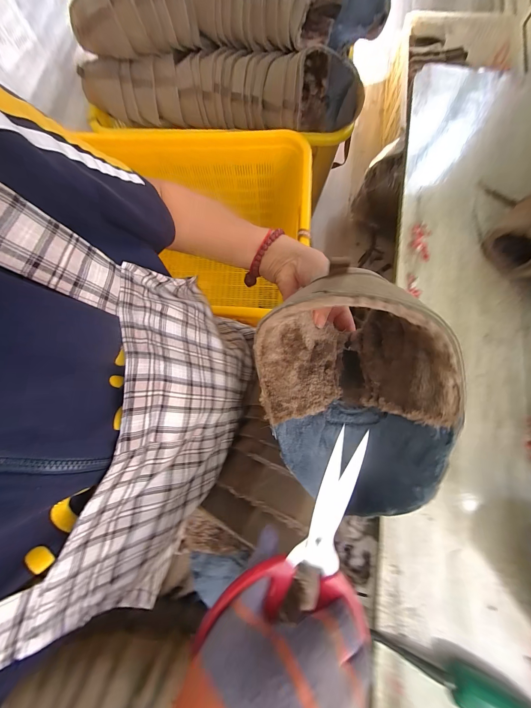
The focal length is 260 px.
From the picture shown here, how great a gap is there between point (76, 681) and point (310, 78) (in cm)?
136.0

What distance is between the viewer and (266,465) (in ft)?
1.006

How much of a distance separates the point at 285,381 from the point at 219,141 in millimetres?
743

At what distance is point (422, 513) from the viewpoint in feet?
1.236

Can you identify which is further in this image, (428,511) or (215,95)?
(215,95)

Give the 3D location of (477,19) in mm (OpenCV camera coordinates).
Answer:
(907, -1434, 1097)

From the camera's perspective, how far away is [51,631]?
0.160 m

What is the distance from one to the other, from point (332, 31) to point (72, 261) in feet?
2.911

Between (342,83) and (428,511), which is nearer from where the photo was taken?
(428,511)

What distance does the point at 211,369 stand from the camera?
259mm

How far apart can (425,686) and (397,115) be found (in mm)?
1694

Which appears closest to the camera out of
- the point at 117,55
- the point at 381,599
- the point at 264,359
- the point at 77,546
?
the point at 77,546

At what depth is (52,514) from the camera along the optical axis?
0.527 ft

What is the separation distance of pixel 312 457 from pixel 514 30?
6.141 feet

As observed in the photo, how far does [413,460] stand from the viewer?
0.216 m

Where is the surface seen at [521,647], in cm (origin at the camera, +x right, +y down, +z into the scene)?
(35.1, 40.3, 35.1)

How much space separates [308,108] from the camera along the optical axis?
68.9 centimetres

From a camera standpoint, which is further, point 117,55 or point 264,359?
point 117,55

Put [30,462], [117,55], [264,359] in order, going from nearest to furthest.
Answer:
[30,462] → [264,359] → [117,55]

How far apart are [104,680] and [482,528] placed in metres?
0.676

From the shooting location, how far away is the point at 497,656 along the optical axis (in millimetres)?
354

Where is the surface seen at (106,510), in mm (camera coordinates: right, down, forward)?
(-110, 108, 177)

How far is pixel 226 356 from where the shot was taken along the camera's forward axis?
0.950 ft
